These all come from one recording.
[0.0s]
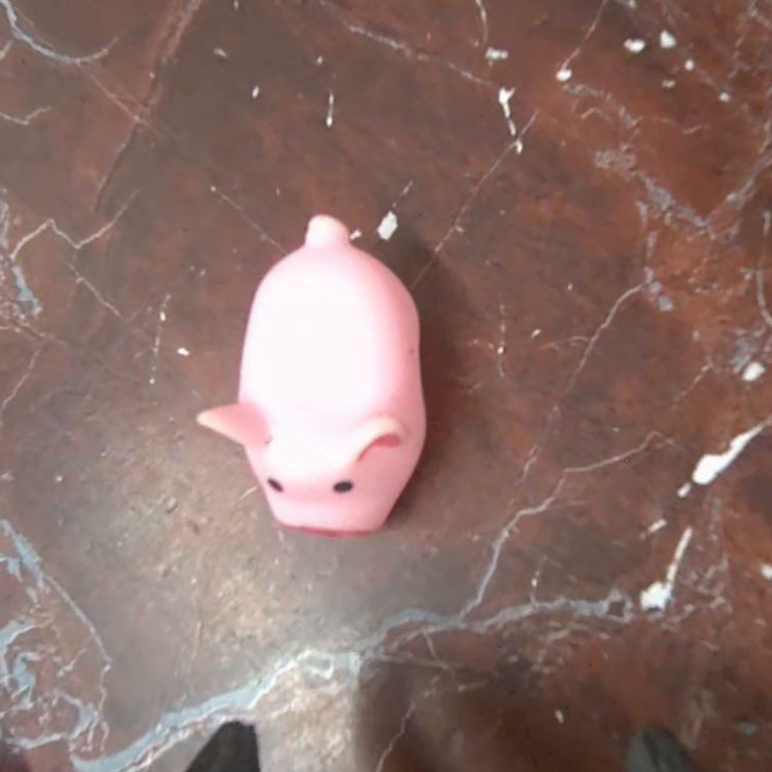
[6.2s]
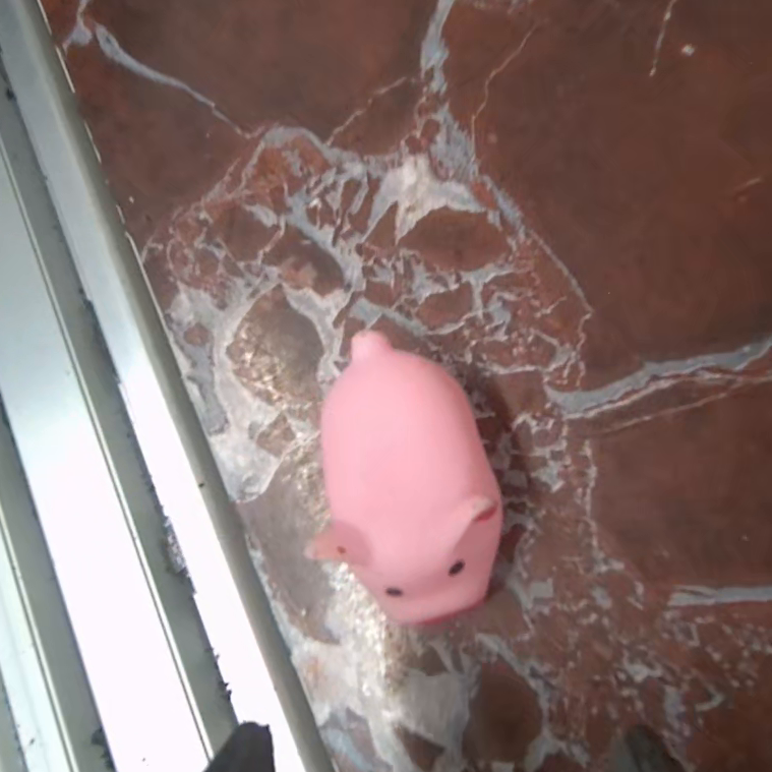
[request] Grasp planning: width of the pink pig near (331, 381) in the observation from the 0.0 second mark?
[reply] About 33 millimeters.
